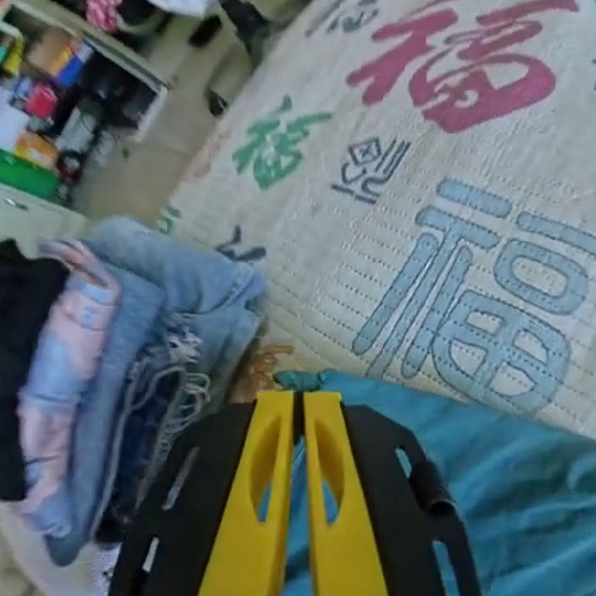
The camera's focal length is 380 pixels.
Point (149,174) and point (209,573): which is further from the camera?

Point (149,174)

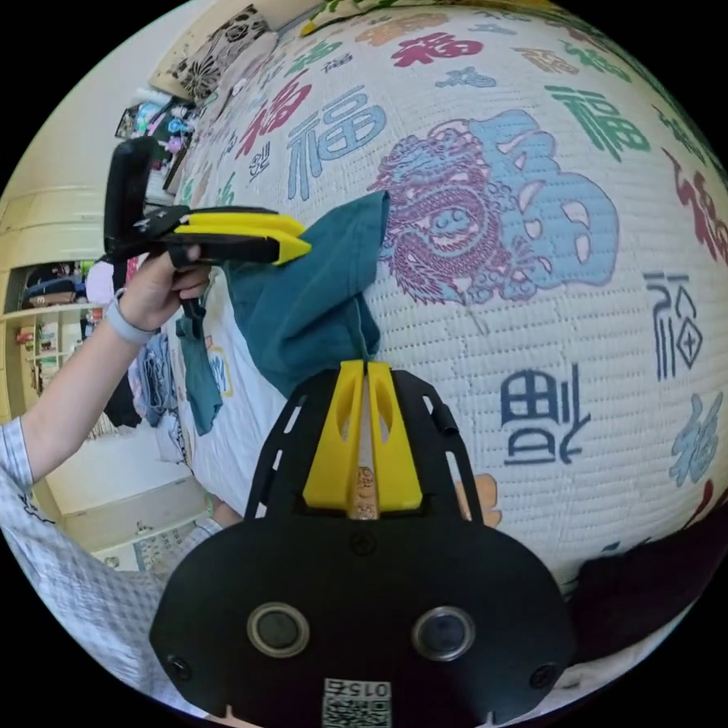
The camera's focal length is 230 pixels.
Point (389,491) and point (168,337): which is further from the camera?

Point (168,337)

